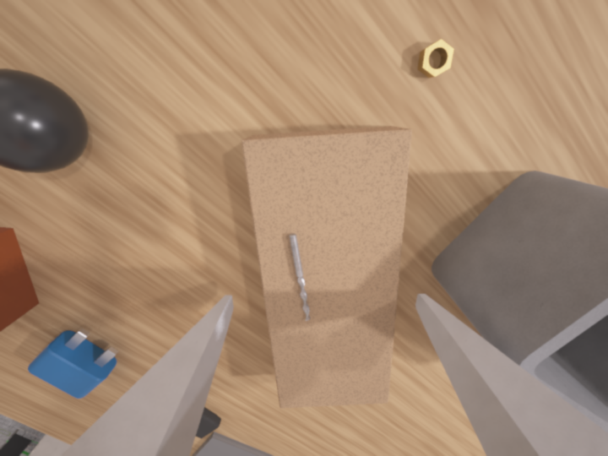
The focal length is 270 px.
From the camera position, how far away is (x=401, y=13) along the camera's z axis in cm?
12.5

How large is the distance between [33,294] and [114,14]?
0.178 meters

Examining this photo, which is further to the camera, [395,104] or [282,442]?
[282,442]

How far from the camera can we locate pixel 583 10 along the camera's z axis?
12.4 cm

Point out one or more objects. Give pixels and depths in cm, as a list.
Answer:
- box (337, 255): 13.8 cm
- nut (444, 55): 12.8 cm
- ball (38, 124): 10.9 cm
- plug (73, 363): 18.3 cm
- bin (540, 284): 11.4 cm

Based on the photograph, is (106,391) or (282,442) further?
(282,442)

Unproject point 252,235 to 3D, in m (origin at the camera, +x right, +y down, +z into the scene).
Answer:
(-0.031, 0.004, 0.167)

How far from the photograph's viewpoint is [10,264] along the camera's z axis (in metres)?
0.165

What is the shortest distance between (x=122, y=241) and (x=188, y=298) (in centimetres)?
5.5

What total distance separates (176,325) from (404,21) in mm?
224

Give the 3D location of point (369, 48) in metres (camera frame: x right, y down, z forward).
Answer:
(0.031, -0.085, 0.130)

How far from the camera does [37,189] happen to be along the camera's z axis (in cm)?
15.5

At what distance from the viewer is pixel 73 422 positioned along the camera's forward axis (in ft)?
0.772

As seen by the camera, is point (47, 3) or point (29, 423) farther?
point (29, 423)

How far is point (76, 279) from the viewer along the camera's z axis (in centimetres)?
17.9

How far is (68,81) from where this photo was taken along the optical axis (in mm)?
134

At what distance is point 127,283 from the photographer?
0.592ft

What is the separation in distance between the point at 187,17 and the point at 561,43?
175 mm
